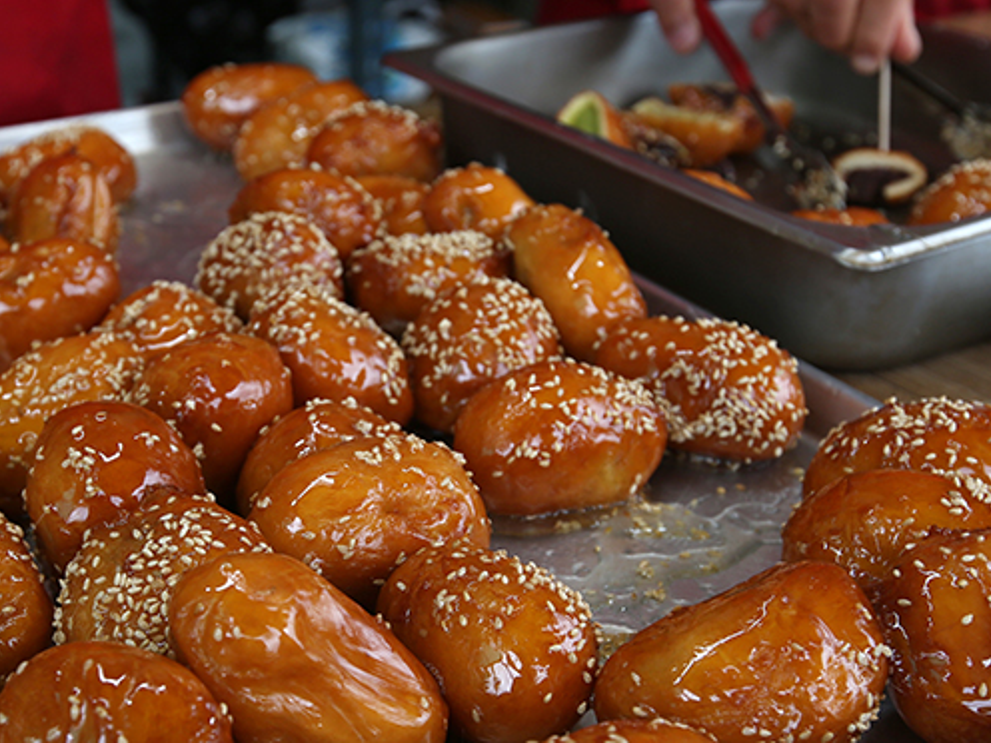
Along the viewing direction, how far away is the thin stick?
92.7 cm

